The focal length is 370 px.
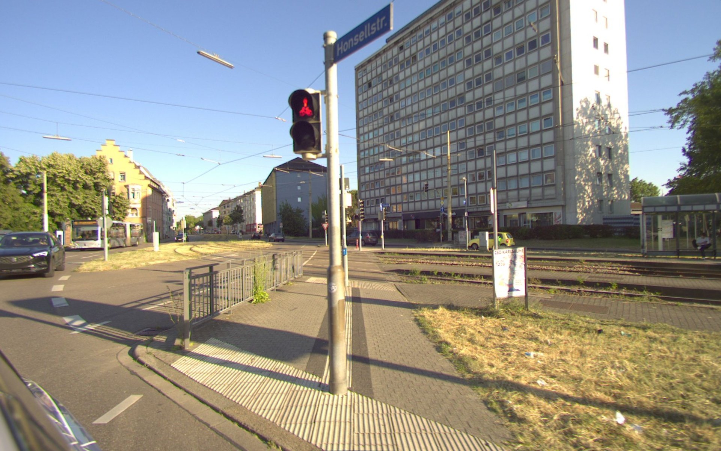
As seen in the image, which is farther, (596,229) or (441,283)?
(596,229)

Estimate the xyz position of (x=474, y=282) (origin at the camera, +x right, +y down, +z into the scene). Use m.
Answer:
(3.82, 1.81, 11.98)

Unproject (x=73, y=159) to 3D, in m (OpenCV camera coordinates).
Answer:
(-51.31, -11.44, 68.19)

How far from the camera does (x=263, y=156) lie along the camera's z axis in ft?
104

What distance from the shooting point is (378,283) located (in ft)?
37.3

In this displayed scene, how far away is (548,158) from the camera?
39.9 metres

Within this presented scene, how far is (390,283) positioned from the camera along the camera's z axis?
11554 mm

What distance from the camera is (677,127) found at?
40.2 metres

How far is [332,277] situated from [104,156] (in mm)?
81428

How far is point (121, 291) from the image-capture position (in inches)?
393

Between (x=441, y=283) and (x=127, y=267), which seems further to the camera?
(x=127, y=267)

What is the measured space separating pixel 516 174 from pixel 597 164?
8217 mm

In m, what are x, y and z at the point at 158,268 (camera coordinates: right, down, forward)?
(-9.00, 1.95, 17.14)

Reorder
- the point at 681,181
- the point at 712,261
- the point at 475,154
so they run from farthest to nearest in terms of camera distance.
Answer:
the point at 475,154 → the point at 681,181 → the point at 712,261

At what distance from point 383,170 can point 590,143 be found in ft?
102

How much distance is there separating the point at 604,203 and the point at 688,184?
23.9 ft

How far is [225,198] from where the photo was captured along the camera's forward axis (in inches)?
1728

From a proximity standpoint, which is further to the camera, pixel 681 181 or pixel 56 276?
pixel 681 181

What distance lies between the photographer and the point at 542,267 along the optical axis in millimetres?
15603

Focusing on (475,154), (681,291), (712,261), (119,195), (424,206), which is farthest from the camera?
(119,195)

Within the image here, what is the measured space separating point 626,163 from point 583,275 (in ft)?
141

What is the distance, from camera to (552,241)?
33.1 m

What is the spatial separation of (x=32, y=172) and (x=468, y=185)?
66.4 meters
